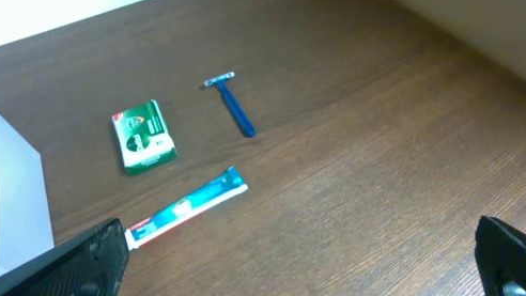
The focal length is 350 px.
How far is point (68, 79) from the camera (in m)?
0.519
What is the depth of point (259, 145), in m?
0.432
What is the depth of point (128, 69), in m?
0.532
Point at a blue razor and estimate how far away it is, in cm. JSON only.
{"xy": [217, 80], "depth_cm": 50.0}
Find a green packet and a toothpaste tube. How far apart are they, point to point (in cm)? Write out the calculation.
Green packet: at (147, 143), depth ≈ 40.3 cm
Toothpaste tube: at (227, 186), depth ≈ 38.3 cm
Offset across the image ≈ 10.7 cm
Depth offset = 40.3 - 38.3 = 2.0 cm
Total distance = sqrt(offset across the image^2 + depth offset^2) = sqrt(10.7^2 + 2.0^2) = 10.9 cm
